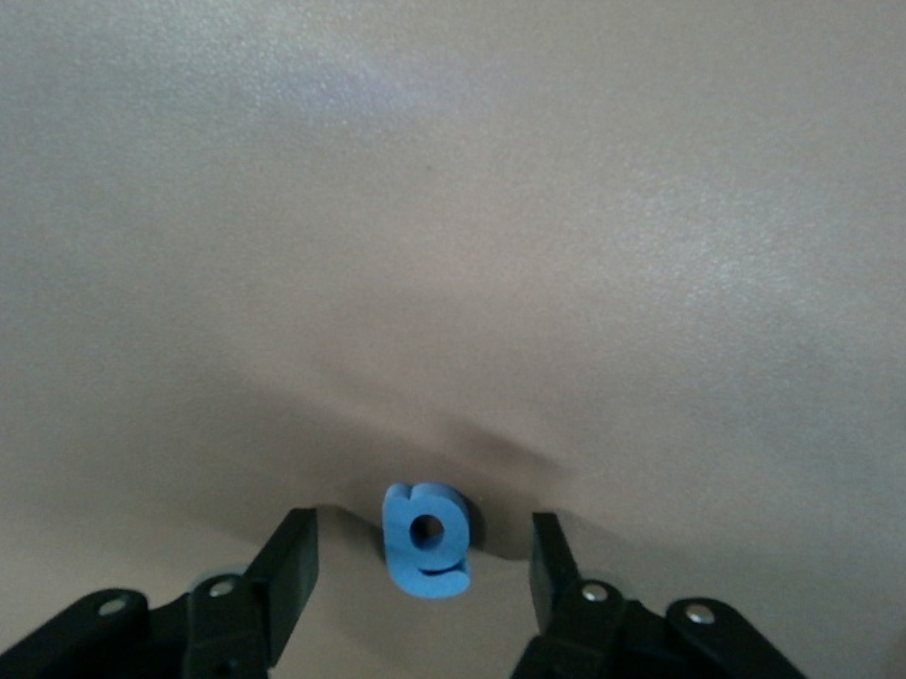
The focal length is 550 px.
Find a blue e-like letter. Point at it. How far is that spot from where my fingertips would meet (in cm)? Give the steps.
Where the fingertips would meet: at (423, 552), depth ≈ 16.4 cm
Blue e-like letter: at (426, 515), depth ≈ 15.5 cm
Forward = object depth - fingertip depth = 15.5 - 16.4 = -0.9 cm
Right of the fingertips ≈ 0.2 cm
Down from the fingertips ≈ -1.4 cm
Total distance = sqrt(forward^2 + right^2 + down^2) = sqrt((-0.9)^2 + 0.2^2 + (-1.4)^2) = 1.7 cm
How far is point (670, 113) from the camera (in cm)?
12.9
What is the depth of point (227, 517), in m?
0.158
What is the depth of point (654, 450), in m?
0.151
